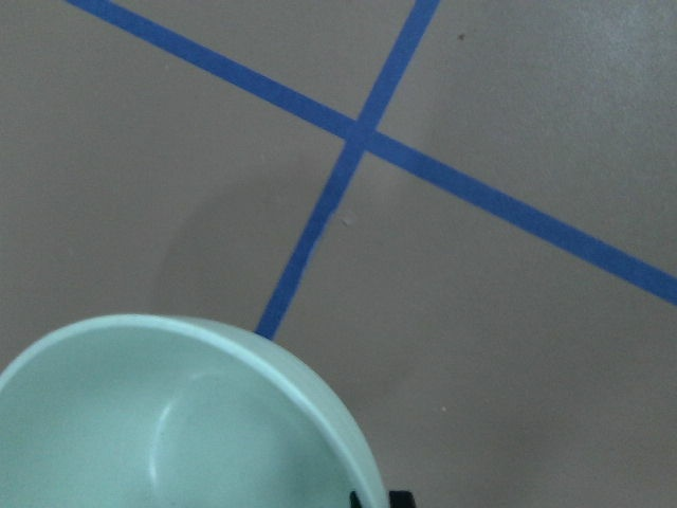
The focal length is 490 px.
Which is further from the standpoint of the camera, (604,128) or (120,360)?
(604,128)

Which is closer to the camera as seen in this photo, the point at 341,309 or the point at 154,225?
the point at 341,309

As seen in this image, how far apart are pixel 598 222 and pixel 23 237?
301mm

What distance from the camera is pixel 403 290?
234mm

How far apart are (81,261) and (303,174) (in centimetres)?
13.4

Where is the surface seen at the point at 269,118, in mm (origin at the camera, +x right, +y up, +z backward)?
(-35, 68, -247)

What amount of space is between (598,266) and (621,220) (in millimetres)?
22

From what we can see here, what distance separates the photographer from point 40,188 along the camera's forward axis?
0.274 metres

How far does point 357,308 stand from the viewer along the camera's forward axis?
9.40 inches

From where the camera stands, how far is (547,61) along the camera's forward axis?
0.220 metres

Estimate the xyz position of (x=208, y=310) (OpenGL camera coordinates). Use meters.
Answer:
(-0.068, -0.031, -0.255)

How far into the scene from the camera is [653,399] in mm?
212

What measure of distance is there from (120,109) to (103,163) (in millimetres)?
31

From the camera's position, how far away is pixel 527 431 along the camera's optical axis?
0.223 meters

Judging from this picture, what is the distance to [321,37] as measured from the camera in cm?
24.1

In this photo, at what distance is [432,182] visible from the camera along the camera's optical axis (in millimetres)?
231

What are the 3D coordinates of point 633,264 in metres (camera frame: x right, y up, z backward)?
(0.128, -0.005, -0.212)

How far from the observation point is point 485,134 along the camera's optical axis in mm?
225

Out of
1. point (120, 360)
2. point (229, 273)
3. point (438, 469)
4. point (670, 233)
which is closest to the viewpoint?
point (120, 360)

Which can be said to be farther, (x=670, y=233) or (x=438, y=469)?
(x=438, y=469)

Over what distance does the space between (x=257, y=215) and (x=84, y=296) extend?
11.1 centimetres

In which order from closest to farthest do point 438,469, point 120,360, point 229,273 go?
point 120,360, point 438,469, point 229,273

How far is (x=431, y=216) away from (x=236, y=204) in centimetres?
9.9
